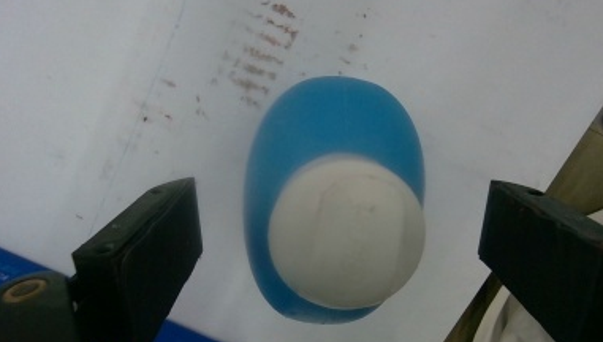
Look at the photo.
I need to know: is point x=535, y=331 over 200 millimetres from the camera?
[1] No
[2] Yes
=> 2
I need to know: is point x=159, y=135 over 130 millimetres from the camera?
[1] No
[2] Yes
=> 2
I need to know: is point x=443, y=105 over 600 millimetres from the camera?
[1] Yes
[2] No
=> 2
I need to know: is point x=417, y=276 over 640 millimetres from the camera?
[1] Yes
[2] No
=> 2
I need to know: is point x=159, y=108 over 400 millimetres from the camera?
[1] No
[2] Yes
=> 1
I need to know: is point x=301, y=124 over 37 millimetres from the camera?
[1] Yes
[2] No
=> 1
